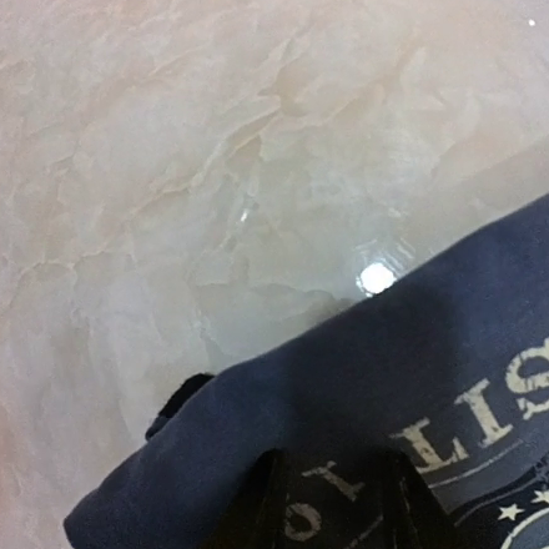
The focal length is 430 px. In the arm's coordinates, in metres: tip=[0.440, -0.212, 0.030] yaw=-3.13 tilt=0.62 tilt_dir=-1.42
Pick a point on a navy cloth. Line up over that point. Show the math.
Navy cloth: pixel (548, 367)
Going straight down, the gripper lands at: (334, 471)
Gap right in the image ≈ 0.053 m
Gap up in the image ≈ 0.024 m
Image right, in the arm's axes = (cos(yaw), sin(yaw)) = (cos(-3.13), sin(-3.13)) = (-1.000, -0.012)
Image up, in the arm's axes = (-sin(yaw), cos(yaw)) = (0.012, -1.000)
Move = gap right × image right + gap up × image up = 0.053 × (-1.000, -0.012) + 0.024 × (0.012, -1.000) = (-0.053, -0.025) m
Goal = tip + move = (0.440, -0.212) + (-0.053, -0.025) = (0.387, -0.237) m
Length of the move = √((-0.053)² + (-0.025)²) = 0.059 m
Already lined up (within 0.02 m)? 0.059 ≥ 0.02, so no
